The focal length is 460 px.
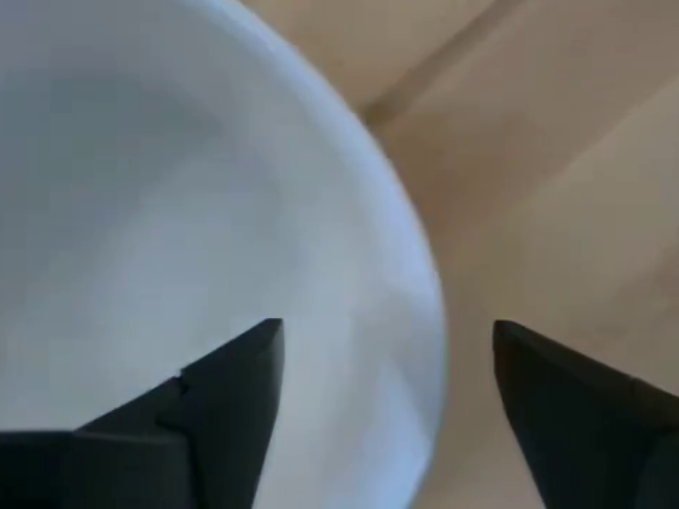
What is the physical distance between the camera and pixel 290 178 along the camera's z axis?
0.420 feet

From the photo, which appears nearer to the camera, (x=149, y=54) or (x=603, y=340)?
(x=149, y=54)

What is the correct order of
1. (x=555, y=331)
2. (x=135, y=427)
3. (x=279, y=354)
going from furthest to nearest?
(x=555, y=331) > (x=279, y=354) > (x=135, y=427)

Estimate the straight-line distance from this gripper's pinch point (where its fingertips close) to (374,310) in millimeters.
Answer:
8

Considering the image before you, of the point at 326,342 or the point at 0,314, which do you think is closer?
the point at 326,342

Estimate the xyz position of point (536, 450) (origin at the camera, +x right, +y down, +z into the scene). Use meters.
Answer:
(0.037, 0.036, 0.084)

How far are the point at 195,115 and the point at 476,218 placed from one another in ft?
0.293

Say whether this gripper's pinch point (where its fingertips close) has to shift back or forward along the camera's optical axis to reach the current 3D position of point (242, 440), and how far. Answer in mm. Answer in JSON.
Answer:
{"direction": "back", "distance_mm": 33}

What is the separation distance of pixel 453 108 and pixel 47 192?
0.118 m

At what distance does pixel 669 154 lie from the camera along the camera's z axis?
14.5 centimetres

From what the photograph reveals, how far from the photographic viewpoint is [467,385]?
0.563ft

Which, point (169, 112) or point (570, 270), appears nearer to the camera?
point (169, 112)

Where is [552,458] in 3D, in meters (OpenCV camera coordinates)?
(0.037, 0.036, 0.078)

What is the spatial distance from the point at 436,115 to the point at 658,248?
0.310ft

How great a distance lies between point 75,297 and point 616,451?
0.484ft

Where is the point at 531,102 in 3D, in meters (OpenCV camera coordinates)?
(0.057, -0.045, 0.135)

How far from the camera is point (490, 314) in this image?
6.34 inches

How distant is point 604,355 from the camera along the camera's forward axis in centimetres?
17.2

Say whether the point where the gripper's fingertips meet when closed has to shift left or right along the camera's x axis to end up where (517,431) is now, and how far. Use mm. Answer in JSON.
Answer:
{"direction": "right", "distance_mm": 24}

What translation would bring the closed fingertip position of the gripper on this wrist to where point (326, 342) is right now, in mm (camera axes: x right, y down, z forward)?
(-16, 3, 14)

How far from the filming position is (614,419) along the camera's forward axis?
63mm

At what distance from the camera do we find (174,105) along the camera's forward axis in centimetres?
12.0

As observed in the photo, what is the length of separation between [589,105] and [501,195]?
0.037 m

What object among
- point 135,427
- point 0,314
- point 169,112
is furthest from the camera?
point 0,314

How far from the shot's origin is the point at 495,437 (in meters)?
0.183

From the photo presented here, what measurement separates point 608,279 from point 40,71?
0.608 ft

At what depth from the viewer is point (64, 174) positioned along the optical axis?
0.127 meters
